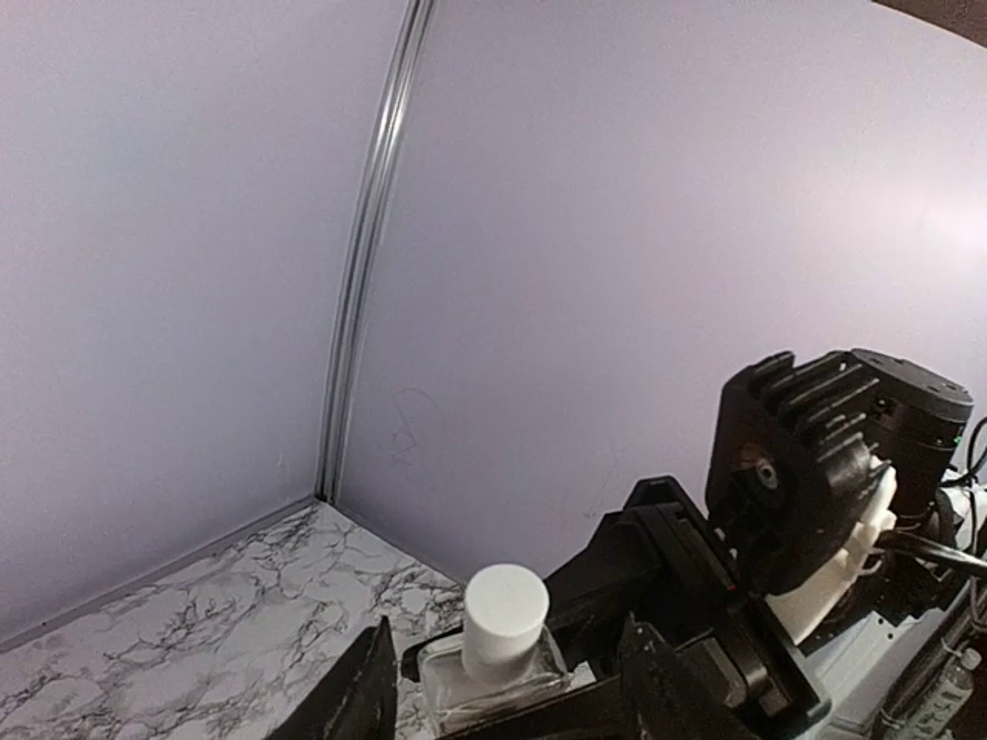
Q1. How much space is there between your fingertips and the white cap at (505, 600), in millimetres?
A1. It's 11 millimetres.

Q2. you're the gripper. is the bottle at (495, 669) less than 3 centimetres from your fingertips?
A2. yes

